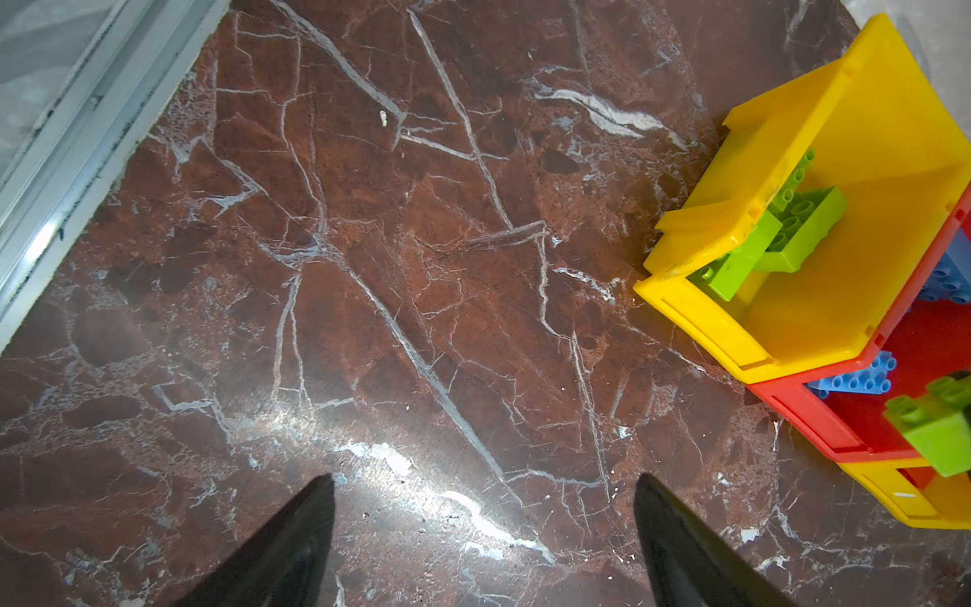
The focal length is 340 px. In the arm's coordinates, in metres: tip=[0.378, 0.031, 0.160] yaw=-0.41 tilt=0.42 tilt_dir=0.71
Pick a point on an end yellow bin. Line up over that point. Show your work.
End yellow bin: at (861, 110)
Going straight down, the gripper lands at: (438, 359)
Error right in the picture: about 0.269 m
Error up in the picture: about 0.154 m
Picture right, in the arm's axes = (cos(yaw), sin(yaw)) = (cos(-0.41), sin(-0.41)) = (0.917, -0.399)
Picture up, in the arm's axes = (-sin(yaw), cos(yaw)) = (0.399, 0.917)
Move = error right * picture right + error up * picture up = 0.269 * (0.917, -0.399) + 0.154 * (0.399, 0.917) = (0.308, 0.034) m
Goal = tip + move = (0.378, 0.031) + (0.308, 0.034) = (0.686, 0.065) m
Distance to move = sqrt(0.308^2 + 0.034^2) = 0.310 m
Already lined up (within 0.02 m)? 0.310 >= 0.02, so no
